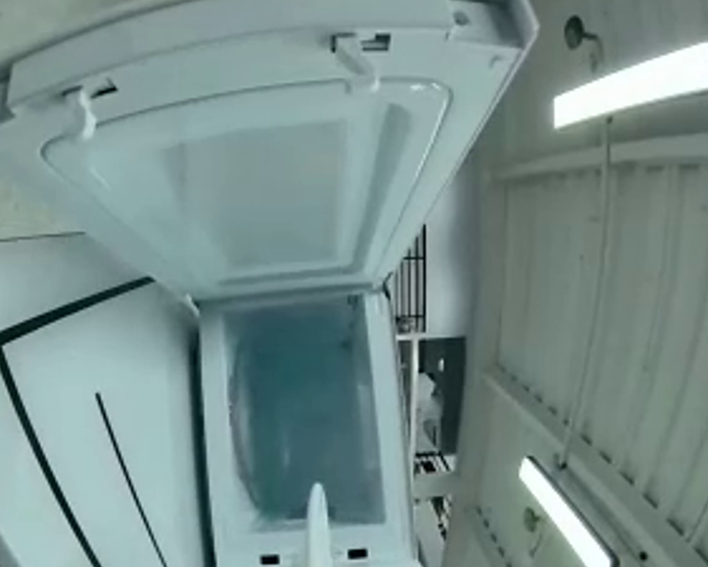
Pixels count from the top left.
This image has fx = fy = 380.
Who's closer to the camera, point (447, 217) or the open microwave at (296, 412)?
open microwave at (296, 412)
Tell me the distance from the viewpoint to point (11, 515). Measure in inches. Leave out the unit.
4.6
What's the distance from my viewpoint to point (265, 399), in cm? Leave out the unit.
42.6
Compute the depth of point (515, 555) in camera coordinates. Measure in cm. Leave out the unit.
301.6
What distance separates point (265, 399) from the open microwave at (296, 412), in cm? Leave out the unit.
4.0
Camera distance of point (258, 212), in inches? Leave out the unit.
10.9
